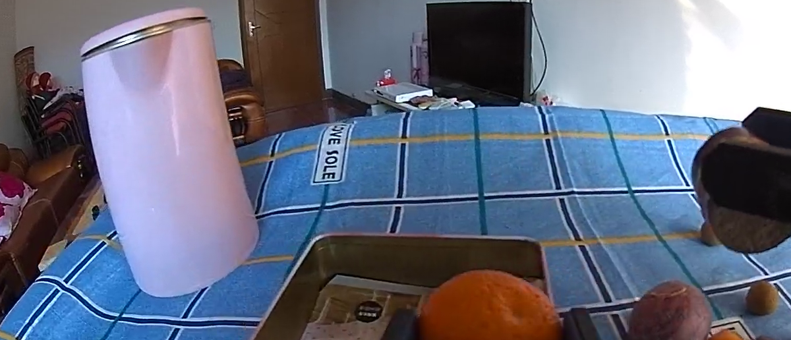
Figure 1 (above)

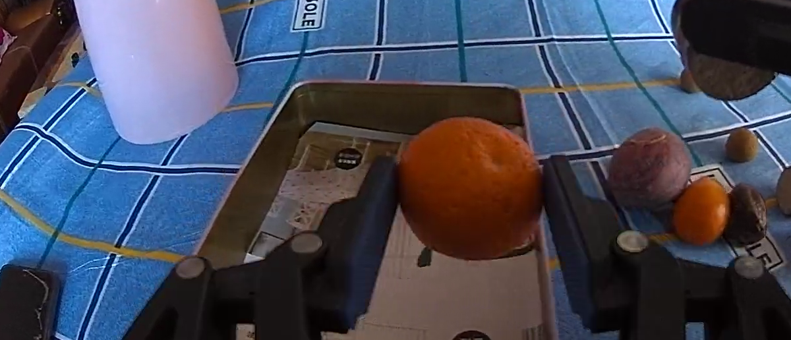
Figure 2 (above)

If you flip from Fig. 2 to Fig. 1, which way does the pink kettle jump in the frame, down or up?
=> down
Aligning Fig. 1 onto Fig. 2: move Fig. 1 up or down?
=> up
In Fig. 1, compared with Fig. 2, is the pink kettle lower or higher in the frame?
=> lower
